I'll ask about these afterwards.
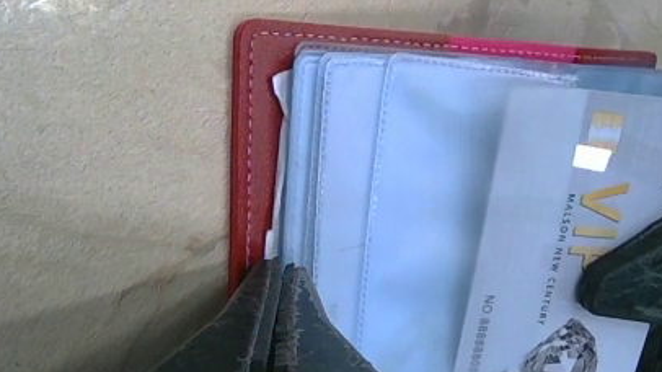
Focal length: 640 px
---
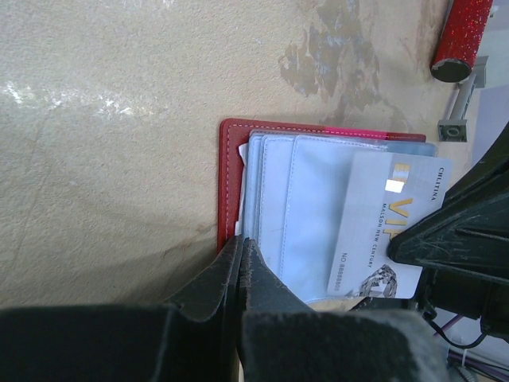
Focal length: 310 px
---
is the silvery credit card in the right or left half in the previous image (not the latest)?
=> right
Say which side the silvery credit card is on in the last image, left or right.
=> right
